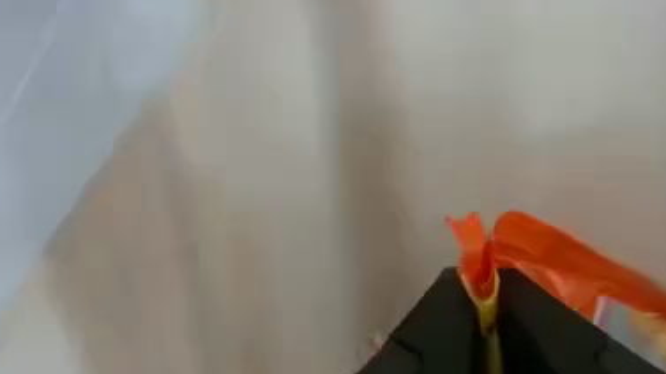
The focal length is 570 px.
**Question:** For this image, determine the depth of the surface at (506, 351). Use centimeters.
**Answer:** 8.3

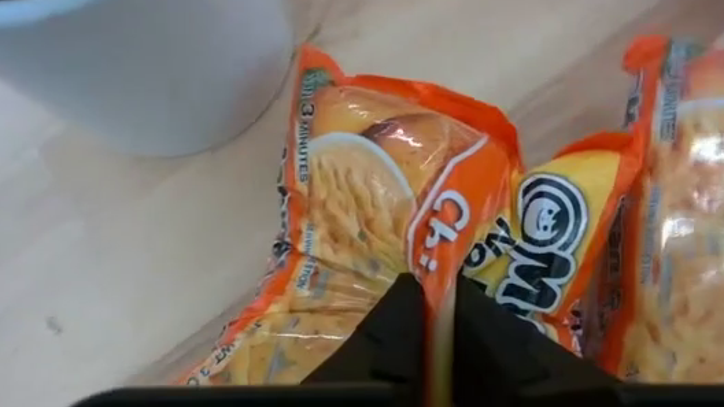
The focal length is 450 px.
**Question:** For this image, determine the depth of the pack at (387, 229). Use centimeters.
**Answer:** 11.3

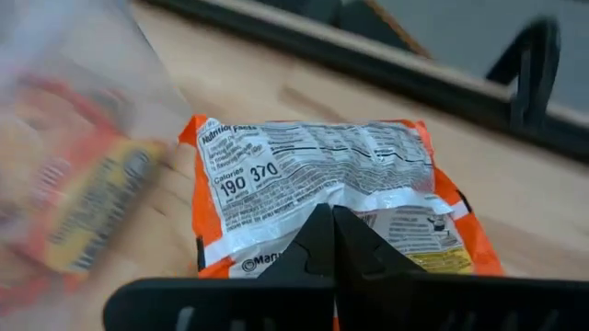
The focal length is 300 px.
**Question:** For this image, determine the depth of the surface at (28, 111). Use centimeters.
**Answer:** 19.6

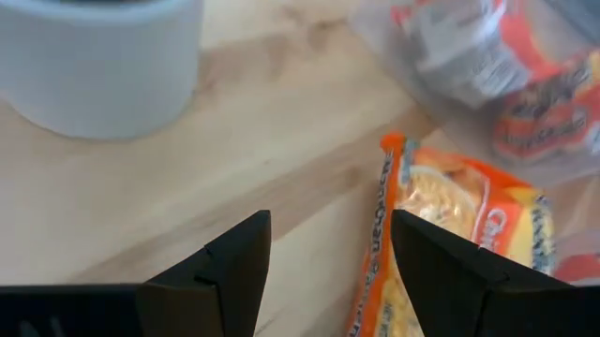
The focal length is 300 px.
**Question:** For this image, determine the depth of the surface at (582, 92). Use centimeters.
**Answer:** 18.4

